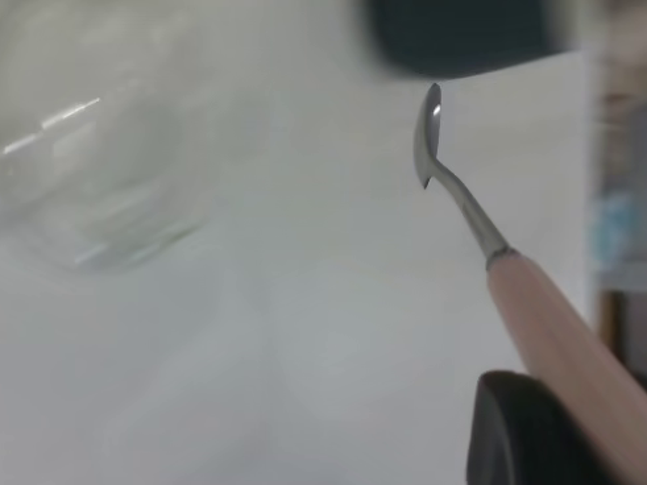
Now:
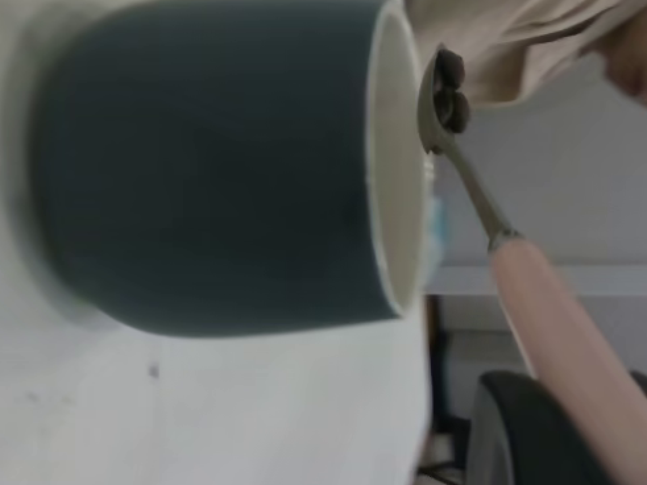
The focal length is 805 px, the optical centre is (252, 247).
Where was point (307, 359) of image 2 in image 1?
[506, 199]
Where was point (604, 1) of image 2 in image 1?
out of view
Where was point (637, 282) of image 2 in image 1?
out of view
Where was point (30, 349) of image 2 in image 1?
[356, 70]
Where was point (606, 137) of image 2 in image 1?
out of view
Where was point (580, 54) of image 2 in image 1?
out of view
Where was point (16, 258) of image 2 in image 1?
[353, 16]
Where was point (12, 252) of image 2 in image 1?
[352, 11]
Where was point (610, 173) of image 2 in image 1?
out of view
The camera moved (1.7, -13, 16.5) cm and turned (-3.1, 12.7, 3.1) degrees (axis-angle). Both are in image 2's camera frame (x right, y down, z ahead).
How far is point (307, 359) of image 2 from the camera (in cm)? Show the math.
In image 1: (506, 199)
Lens distortion: small
With the camera's turn undone = (506, 199) rotated by (3.1, -12.7, -3.1) degrees = (317, 149)
Disparity in y = 149 - 359 = -210 px
Pixels from centre = 149 - 247 = -98 px
Depth = (focal length * move down - pixels from centre * move ahead) / disparity = (805 * (-13) - (-98) * 16.5) / (-210) = (-10465 - (-1617)) / (-210) = -8848 / (-210) = 42.1 cm
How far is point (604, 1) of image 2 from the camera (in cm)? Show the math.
In image 1: out of view, so can't triangulate
Depth ≈ 100.4 cm
